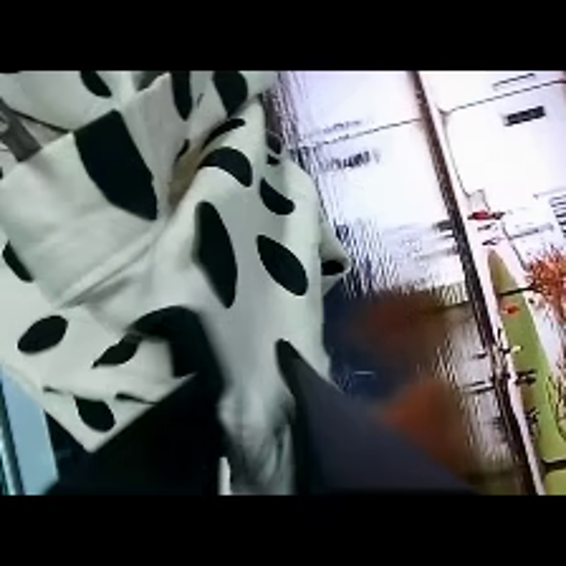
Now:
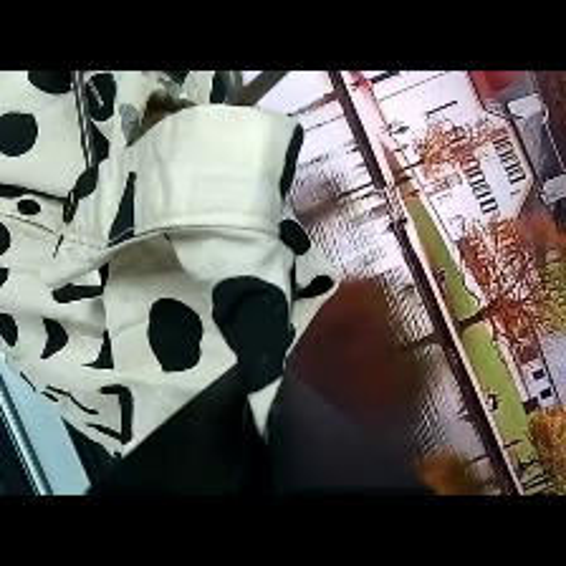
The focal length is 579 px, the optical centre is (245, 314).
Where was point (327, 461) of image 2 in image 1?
on the gripper
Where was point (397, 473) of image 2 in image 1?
on the gripper
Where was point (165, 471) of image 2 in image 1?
on the gripper
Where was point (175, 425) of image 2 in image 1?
on the gripper
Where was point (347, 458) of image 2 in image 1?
on the gripper
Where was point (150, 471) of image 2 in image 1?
on the gripper
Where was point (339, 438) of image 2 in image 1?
on the gripper
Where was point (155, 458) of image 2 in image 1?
on the gripper
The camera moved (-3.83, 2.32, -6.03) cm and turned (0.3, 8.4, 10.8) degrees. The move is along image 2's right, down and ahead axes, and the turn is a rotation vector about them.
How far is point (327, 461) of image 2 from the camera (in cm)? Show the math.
Match in image 1: it moves with the camera, so can't triangulate
Depth ≈ 10.4 cm
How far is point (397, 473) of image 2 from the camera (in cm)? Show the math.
Match in image 1: it moves with the camera, so can't triangulate
Depth ≈ 10.2 cm
